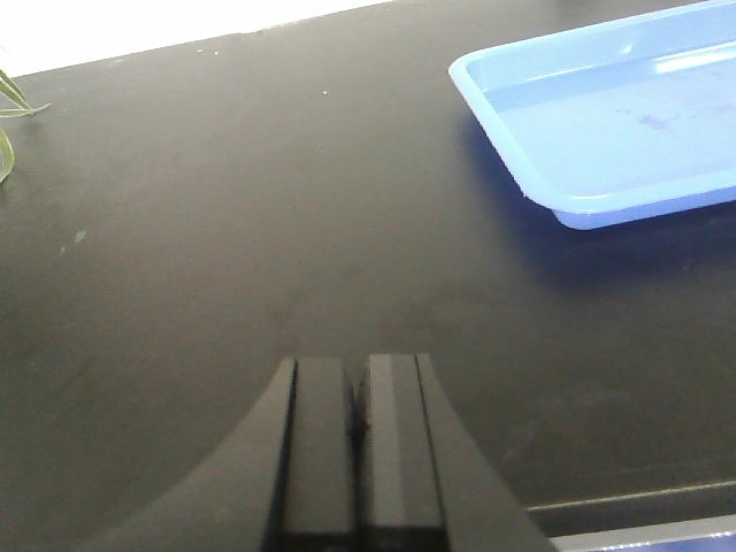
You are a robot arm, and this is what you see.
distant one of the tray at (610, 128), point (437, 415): The tray at (610, 128).
